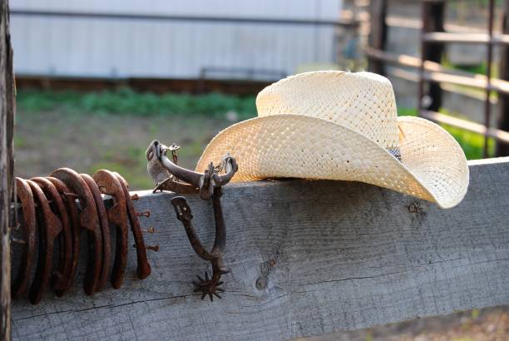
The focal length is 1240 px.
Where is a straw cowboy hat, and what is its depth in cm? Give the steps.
Pixel: (343, 138)
Edge pixels: (219, 133), (466, 160)
Apparent size = √((466 − 219)² + (160 − 133)²) = 248 px
True size ≈ 33.0 cm
Depth = focal length × true size ÷ apparent size = 1240 × 33.0 ÷ 248 = 165.0 cm
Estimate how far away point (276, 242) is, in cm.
162.0
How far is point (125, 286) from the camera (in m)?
1.57
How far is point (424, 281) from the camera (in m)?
1.68
